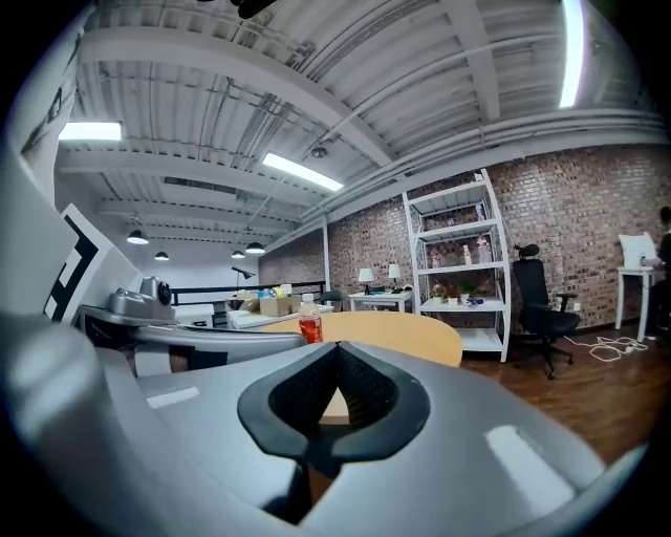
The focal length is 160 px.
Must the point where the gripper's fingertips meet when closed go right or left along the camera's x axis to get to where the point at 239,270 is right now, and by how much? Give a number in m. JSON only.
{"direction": "left", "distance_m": 1.240}

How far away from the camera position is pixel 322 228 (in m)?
3.996

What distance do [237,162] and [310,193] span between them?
1.660m

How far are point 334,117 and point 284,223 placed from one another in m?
3.948

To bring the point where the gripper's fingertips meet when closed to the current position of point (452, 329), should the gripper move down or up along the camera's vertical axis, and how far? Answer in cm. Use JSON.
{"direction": "down", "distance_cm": 22.7}

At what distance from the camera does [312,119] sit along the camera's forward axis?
1565 mm

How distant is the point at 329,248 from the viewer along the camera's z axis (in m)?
3.711

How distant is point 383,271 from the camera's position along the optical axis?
272.2 cm

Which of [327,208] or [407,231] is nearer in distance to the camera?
[407,231]

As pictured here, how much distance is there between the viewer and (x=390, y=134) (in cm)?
185.1

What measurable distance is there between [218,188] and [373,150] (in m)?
2.858

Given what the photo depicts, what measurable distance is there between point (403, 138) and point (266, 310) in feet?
9.232

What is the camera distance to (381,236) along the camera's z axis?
2765 mm

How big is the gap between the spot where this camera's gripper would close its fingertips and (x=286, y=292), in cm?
181.8

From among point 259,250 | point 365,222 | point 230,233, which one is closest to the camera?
point 365,222

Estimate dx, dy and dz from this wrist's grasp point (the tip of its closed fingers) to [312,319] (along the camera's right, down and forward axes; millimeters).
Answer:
(-59, 90, 292)

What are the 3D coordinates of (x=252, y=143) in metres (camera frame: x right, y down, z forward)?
(-1.225, -1.732, 1.753)

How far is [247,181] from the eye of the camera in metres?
2.386

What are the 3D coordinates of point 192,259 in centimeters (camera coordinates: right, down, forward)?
(-505.9, -18.4, 433.2)

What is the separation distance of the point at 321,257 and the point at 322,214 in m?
1.073

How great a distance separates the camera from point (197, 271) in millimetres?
4443

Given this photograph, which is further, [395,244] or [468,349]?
[395,244]

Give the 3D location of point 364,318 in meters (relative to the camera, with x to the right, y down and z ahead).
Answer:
(0.170, 0.350, 0.998)

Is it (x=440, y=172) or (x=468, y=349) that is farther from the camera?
(x=440, y=172)

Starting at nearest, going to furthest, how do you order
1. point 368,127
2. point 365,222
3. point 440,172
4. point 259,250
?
1. point 368,127
2. point 440,172
3. point 365,222
4. point 259,250

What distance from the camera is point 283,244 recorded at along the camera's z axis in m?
5.495

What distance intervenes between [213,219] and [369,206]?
3.850m
